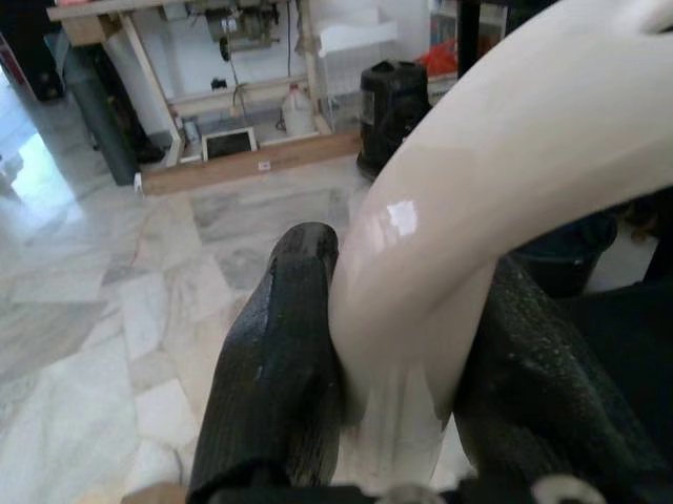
The distance from the camera to the spot at (x=190, y=293) is 1.281m.
In camera coordinates, the spot at (x=565, y=151) has a depth of 0.069m.
As far as I can tell, the spot at (x=509, y=148) is 0.075m from the camera.
Comparing the spot at (x=127, y=353) and the spot at (x=539, y=49), the smaller distance from the camera belongs to the spot at (x=539, y=49).
